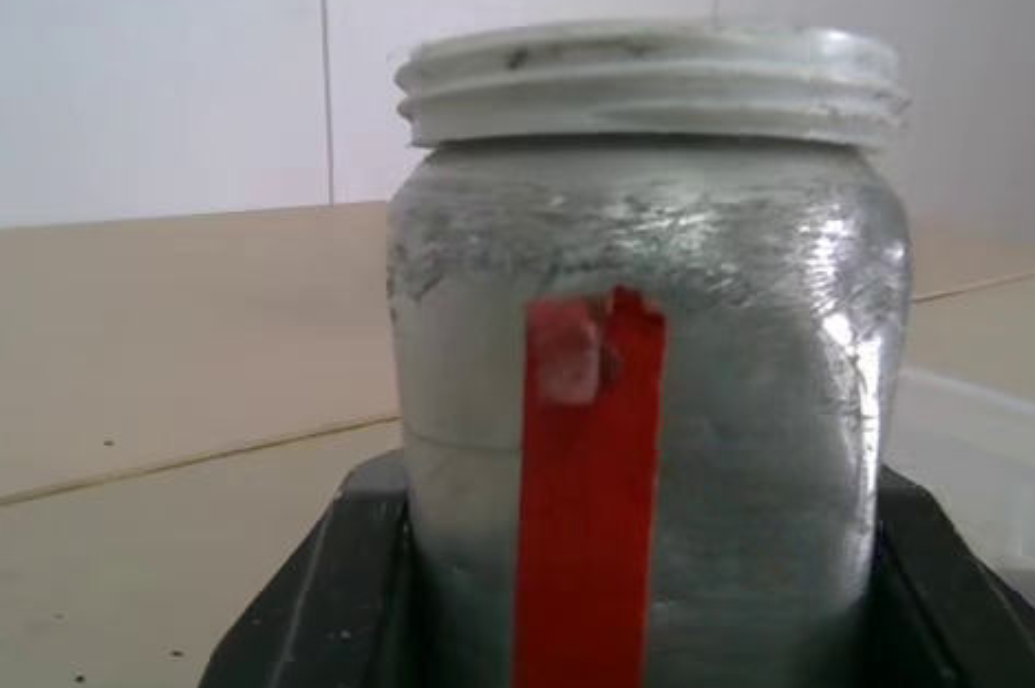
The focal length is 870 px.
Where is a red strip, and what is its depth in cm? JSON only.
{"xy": [594, 353], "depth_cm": 5.8}
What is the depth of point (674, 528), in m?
0.06
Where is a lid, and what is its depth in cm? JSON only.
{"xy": [583, 78], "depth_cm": 6.0}
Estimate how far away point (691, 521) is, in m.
0.06
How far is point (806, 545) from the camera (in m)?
0.06
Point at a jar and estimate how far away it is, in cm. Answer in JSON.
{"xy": [676, 162], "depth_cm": 6.1}
